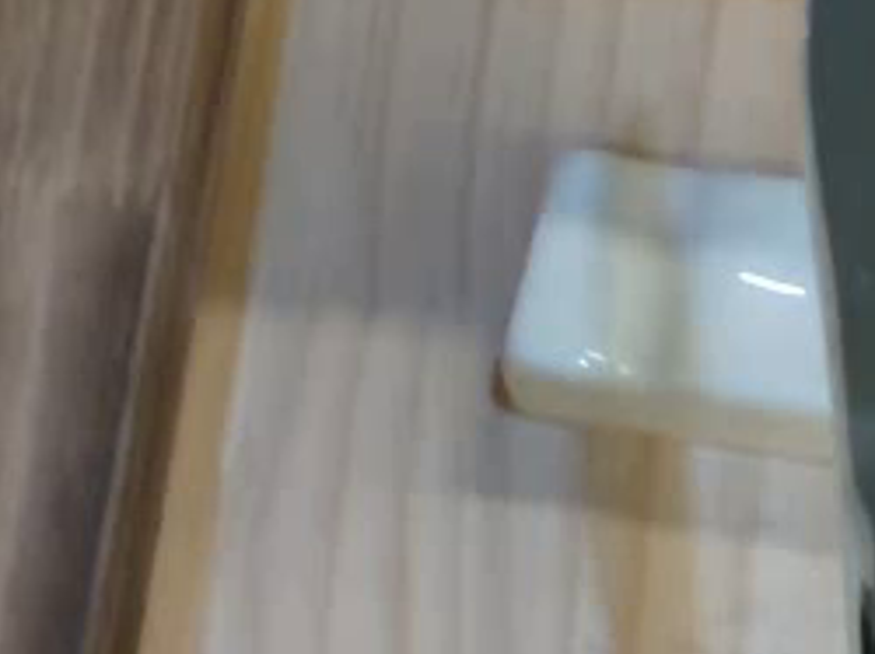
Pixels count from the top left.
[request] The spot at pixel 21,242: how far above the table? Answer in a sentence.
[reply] Relative to the table, the height of the spot at pixel 21,242 is 0mm.
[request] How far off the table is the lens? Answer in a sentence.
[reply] The lens's height over the table is 232mm.
